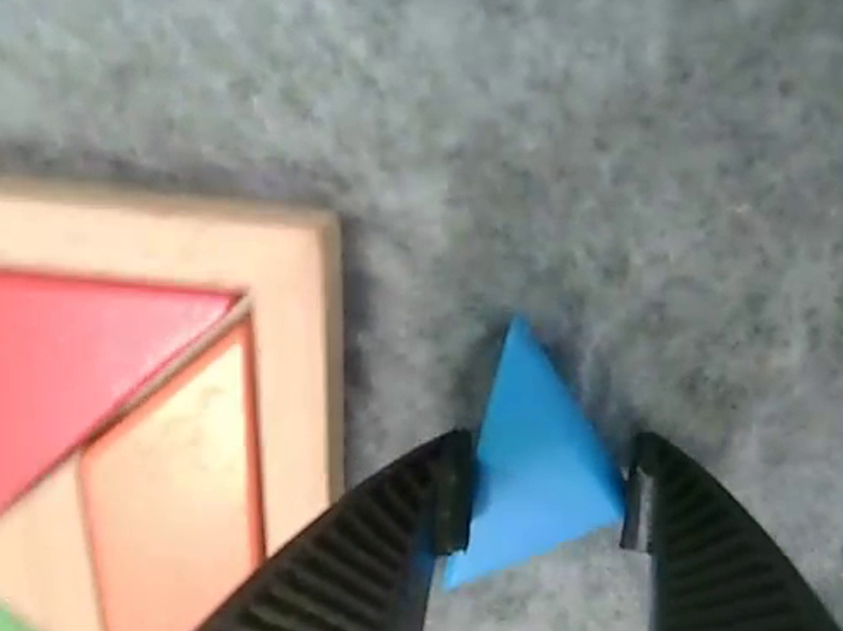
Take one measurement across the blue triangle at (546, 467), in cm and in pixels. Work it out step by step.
True span ≈ 2.2 cm
Endpoints: (475, 450), (623, 487)
Apparent span = √((623 - 475)² + (487 - 450)²) = 153 px
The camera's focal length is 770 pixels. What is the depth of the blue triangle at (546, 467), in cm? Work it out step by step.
Depth = focal length × true span / apparent span = 770 × 2.2 / 153 = 11.1 cm
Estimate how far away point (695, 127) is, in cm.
9.9
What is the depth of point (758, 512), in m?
0.12
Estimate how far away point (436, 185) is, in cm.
10.3
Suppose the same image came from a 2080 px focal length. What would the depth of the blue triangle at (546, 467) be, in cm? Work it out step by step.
Depth = focal length × true span / apparent span = 2080 × 2.2 / 153 = 29.9 cm
